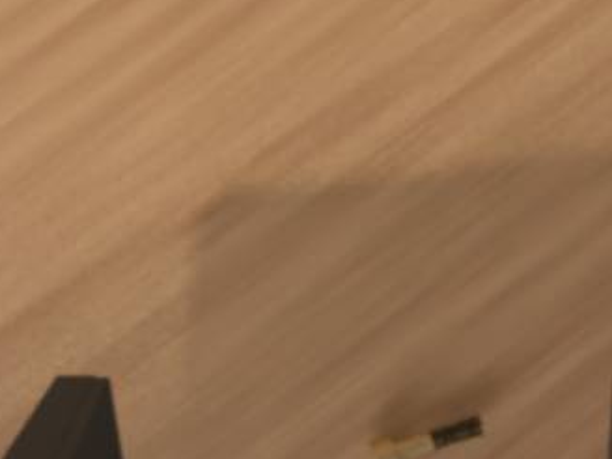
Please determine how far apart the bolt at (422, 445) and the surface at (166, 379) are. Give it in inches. 1.7 inches
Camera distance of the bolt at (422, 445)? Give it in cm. 17.9 centimetres
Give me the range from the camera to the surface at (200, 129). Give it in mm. 174 millimetres
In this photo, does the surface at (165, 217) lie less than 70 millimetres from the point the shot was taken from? no
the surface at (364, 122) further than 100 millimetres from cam yes
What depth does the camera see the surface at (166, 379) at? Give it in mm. 179 millimetres
